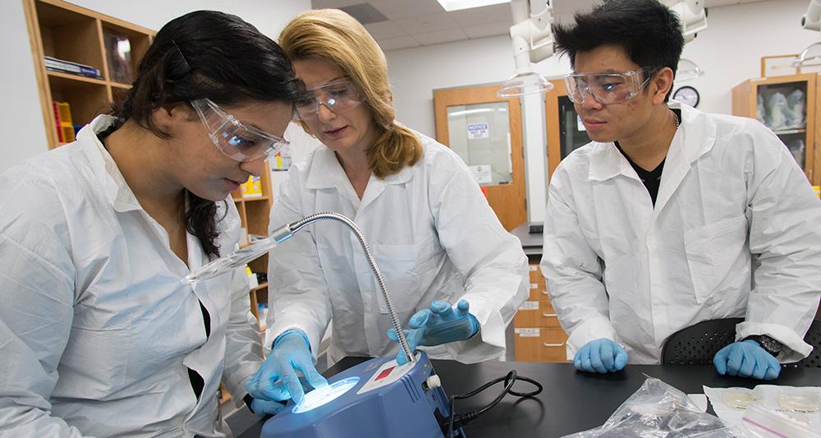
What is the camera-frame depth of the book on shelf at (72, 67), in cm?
233.8
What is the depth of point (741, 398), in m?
0.887
